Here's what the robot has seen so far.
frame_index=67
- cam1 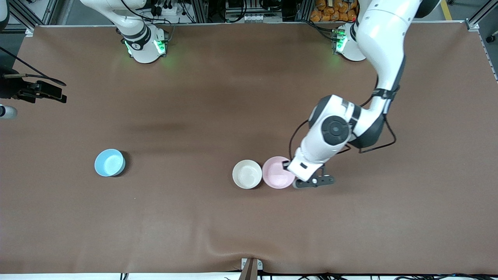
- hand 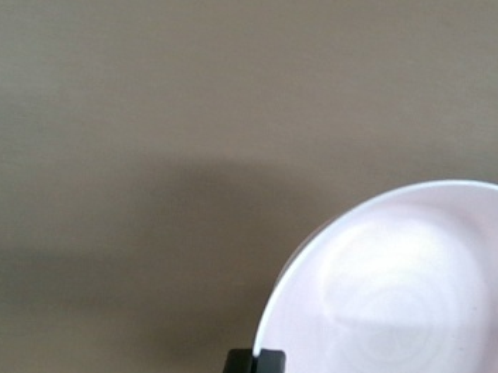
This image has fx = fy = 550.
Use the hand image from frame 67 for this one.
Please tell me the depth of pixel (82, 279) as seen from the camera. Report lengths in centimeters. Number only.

29.0

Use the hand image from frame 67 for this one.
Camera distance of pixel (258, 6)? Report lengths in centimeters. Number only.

28.2

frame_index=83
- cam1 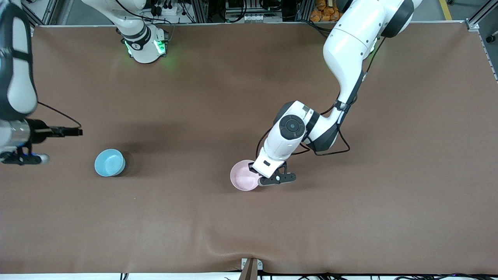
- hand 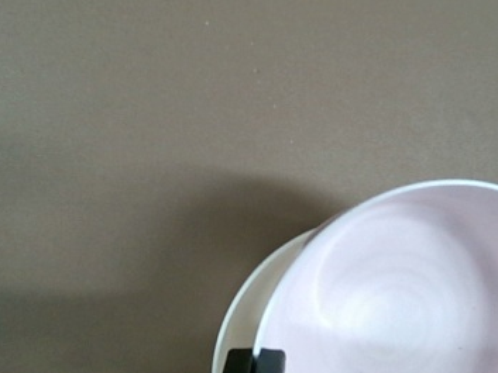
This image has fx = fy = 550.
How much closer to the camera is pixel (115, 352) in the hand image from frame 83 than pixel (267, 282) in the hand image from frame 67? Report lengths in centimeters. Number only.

6.3

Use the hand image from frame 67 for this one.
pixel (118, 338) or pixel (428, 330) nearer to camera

pixel (428, 330)

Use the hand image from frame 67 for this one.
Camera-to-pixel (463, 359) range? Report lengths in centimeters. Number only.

20.1

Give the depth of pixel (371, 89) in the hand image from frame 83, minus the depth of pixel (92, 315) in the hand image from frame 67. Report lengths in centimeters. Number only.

-4.4

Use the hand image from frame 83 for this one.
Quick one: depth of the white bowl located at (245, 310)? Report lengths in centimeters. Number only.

22.6

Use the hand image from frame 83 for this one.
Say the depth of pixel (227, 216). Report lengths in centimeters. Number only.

23.8

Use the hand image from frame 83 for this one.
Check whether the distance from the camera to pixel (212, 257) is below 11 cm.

No.

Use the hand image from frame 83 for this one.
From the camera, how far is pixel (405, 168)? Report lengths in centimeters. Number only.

25.1

